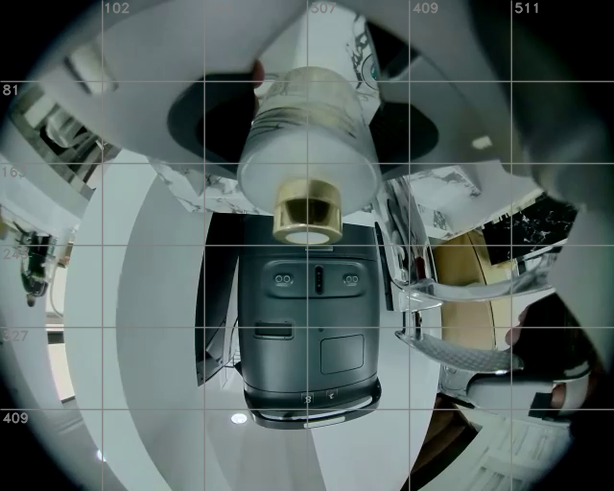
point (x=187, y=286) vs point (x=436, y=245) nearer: Point (x=187, y=286).
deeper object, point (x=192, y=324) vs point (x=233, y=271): Point (x=233, y=271).
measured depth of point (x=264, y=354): 0.378 m.
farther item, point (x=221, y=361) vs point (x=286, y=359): Point (x=221, y=361).
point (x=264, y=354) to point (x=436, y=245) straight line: 0.778 m.
